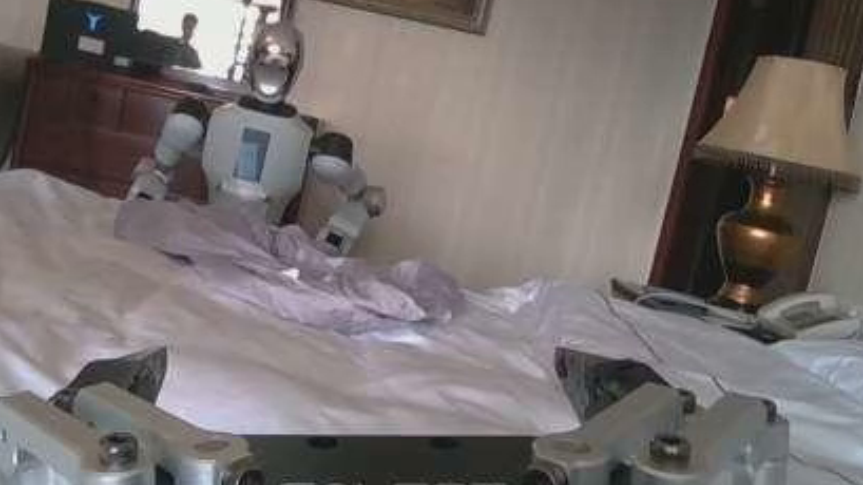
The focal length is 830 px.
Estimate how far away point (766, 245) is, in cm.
228.8
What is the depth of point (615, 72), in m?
3.62
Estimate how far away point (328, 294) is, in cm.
116.7
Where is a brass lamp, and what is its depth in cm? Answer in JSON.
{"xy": [781, 131], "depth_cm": 222.1}
